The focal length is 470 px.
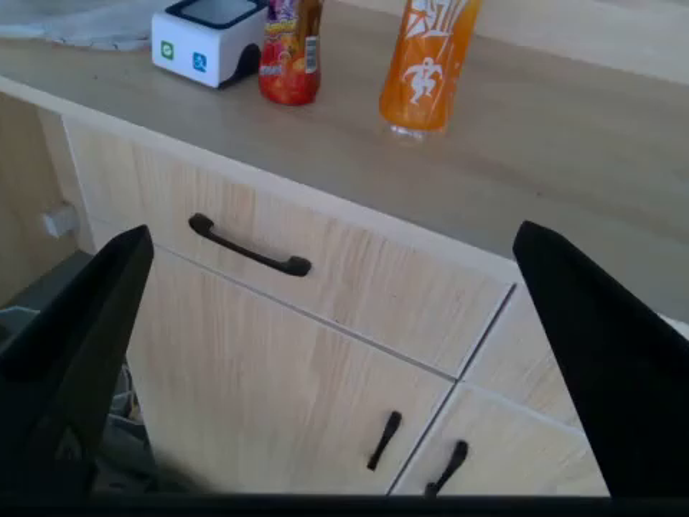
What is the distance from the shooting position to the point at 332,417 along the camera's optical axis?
0.63 meters

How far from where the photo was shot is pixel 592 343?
0.329ft

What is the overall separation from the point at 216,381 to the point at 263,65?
0.47 meters

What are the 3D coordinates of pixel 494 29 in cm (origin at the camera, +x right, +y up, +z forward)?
(21.8, 33.8, 73.0)

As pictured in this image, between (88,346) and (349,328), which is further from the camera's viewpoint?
(349,328)

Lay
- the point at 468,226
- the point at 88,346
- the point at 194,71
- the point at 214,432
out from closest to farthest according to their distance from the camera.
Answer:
the point at 88,346 → the point at 468,226 → the point at 194,71 → the point at 214,432

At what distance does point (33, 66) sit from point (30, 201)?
3.276ft

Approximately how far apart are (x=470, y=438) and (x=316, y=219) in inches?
12.18

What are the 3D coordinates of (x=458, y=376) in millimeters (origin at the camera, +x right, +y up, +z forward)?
(109, -117, 480)

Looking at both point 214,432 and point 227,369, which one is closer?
point 227,369

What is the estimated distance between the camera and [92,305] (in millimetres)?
90

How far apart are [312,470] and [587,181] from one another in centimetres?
59.5

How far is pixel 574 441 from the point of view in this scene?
481 mm

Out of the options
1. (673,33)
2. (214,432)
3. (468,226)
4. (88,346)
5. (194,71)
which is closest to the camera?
(88,346)

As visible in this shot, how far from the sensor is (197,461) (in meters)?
1.07

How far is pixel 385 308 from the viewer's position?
0.45 metres

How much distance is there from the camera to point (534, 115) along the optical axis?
55.1 centimetres

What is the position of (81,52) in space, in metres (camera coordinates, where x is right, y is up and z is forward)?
(-0.307, 0.239, 0.527)

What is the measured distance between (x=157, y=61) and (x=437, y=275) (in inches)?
14.96

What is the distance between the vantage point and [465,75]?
1.980ft

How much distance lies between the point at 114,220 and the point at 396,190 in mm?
344

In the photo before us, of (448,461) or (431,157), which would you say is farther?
(448,461)

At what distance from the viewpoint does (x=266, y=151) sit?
43.4 centimetres
